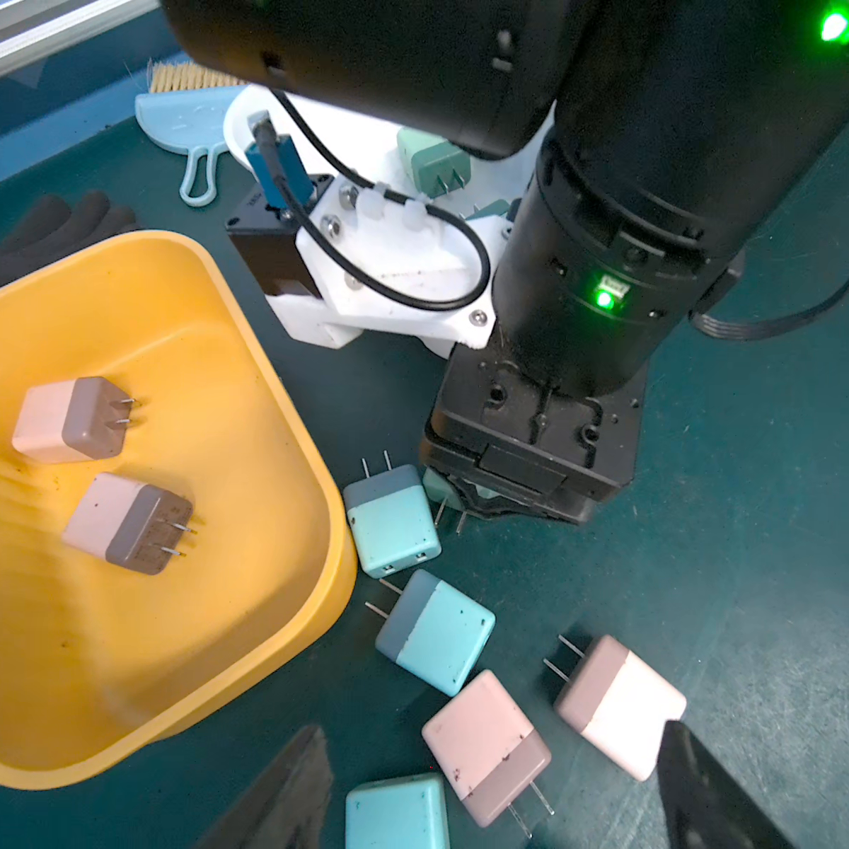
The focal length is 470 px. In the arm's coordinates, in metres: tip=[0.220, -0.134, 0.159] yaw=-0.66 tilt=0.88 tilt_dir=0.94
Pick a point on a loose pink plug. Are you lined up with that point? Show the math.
Loose pink plug: at (488, 741)
Spot straight below the gripper: (502, 698)
Offset right in the image ~ -0.006 m
Offset up in the image ~ -0.015 m
Image right, in the arm's axes = (cos(yaw), sin(yaw)) = (cos(-0.66), sin(-0.66)) = (0.790, -0.613)
Image up, in the arm's axes = (-sin(yaw), cos(yaw)) = (0.613, 0.790)
Move = offset right * image right + offset up * image up = -0.006 * (0.790, -0.613) + (-0.015) * (0.613, 0.790) = (-0.014, -0.008) m
New position = tip + move = (0.220, -0.134) + (-0.014, -0.008) = (0.206, -0.142) m
Distance to move = sqrt((-0.014)**2 + (-0.008)**2) = 0.016 m
Lined up (within 0.02 m)? 0.016 < 0.02, so yes
